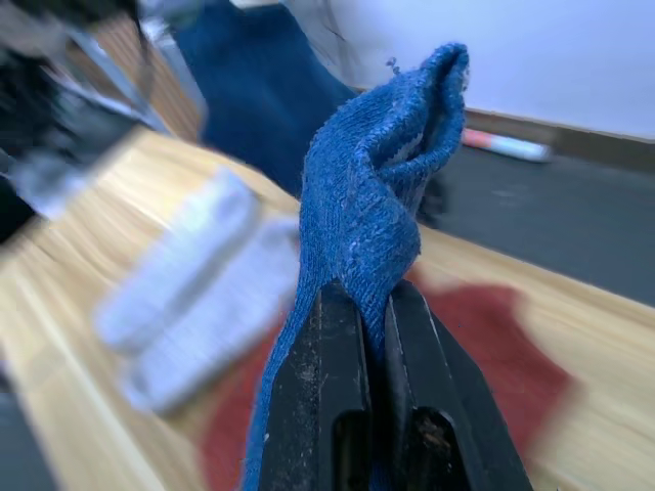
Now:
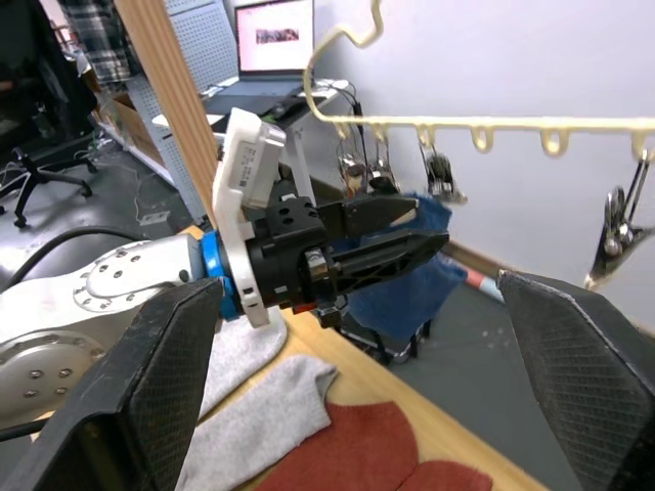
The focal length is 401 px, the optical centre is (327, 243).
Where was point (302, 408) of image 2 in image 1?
[286, 275]
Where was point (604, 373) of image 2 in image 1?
on the gripper
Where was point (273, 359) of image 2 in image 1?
[249, 236]
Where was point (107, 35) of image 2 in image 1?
out of view
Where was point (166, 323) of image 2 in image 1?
on the gripper
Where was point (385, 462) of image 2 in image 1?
hidden
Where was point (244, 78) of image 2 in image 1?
out of view
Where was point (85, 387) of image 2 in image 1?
on the gripper
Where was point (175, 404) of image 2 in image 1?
on the gripper
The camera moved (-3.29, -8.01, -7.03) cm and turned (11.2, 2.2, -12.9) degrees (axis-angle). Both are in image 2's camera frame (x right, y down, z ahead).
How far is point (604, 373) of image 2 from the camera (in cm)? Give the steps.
In image 1: it moves with the camera, so can't triangulate
Depth by eye ≈ 6.7 cm
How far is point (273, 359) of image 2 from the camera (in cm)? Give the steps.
In image 1: (249, 236)
Lens distortion: small
Corrected for the turn = (249, 236) rotated by (-11.2, -2.2, 12.9) degrees = (227, 295)
Parallax in y = 295 - 359 = -64 px
Pixels from centre = 295 - 243 = 52 px
Depth = (focal length * move down - pixels from centre * move ahead) / parallax = (401 * (-8.01) - 52 * (-7.03)) / (-64) = (-3212.01 - (-365.56)) / (-64) = -2846.45 / (-64) = 44.5 cm
